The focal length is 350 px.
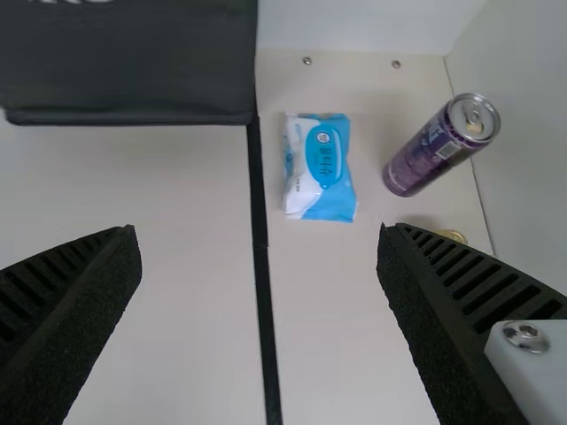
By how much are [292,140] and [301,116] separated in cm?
7.2

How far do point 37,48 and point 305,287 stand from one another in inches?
14.43

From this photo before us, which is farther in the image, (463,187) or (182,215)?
(463,187)

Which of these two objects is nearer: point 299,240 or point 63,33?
point 63,33

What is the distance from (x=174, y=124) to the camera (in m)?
0.451

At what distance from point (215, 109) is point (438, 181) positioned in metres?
0.319

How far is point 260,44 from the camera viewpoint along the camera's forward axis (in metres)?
0.507

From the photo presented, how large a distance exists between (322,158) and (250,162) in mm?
101

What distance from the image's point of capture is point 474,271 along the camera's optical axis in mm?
84

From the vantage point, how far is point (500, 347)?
0.061 meters

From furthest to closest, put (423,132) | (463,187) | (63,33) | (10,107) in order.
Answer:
(463,187), (10,107), (423,132), (63,33)

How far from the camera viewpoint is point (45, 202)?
0.400 metres

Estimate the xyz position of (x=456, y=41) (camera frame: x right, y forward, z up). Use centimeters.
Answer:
(26.6, 53.2, 26.4)

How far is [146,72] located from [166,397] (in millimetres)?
344

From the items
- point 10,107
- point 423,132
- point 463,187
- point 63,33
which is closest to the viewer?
point 63,33

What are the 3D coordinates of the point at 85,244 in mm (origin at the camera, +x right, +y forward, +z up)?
(-57, 99, -9)

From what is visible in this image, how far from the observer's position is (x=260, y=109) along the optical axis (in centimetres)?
48.0

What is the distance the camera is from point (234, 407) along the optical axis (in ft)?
1.195

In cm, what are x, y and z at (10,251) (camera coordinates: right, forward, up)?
(-30.1, 37.8, -4.4)

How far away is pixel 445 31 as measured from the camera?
0.513 metres

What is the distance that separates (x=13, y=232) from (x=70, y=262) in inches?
15.07

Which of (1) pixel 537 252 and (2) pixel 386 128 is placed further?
(2) pixel 386 128

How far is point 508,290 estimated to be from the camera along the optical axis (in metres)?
0.077
